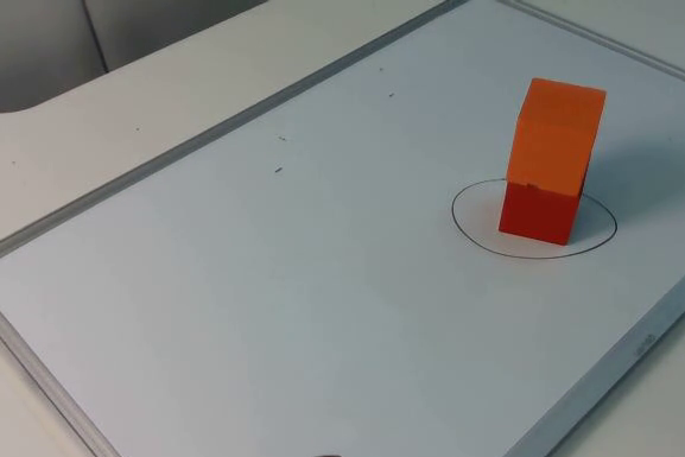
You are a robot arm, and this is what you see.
The actual length of the orange cube is close to 11.0 cm.
The scene depth at the orange cube is 46.1 cm.
The orange cube has a width of 5.0 cm.
